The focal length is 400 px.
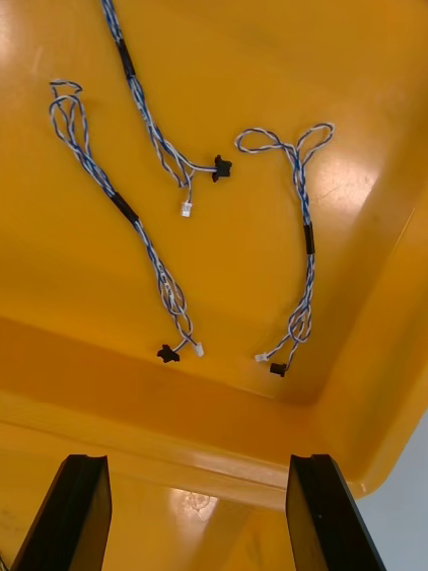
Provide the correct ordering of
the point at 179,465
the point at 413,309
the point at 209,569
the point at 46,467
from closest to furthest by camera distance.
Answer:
1. the point at 179,465
2. the point at 413,309
3. the point at 46,467
4. the point at 209,569

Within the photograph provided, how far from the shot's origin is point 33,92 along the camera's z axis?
0.205 m

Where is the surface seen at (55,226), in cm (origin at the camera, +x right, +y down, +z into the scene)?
(-9.2, -3.4, 22.7)

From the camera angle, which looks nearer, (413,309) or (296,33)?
(296,33)

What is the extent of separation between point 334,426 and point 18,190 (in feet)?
0.809

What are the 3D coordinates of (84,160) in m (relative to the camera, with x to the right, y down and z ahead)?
(-0.072, -0.069, 0.217)

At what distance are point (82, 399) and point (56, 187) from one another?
117mm

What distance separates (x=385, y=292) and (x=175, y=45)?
0.660 feet

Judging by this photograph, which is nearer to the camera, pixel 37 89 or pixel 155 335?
pixel 37 89

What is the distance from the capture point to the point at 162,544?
0.310 meters

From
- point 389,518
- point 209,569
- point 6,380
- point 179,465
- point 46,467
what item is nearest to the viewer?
point 6,380

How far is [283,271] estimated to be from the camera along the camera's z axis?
26.2 centimetres

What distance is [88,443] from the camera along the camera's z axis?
0.200 meters

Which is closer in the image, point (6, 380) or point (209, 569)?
point (6, 380)

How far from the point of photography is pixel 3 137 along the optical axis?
20.9cm

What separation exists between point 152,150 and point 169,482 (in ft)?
0.600

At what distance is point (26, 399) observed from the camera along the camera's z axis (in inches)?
7.43

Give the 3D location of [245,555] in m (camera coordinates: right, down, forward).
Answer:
(0.024, 0.205, 0.310)

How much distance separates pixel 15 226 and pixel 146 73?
113mm

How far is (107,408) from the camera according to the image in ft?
0.677

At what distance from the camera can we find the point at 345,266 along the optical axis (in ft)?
0.886

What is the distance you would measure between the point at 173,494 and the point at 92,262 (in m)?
0.184

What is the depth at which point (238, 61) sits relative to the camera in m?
0.220
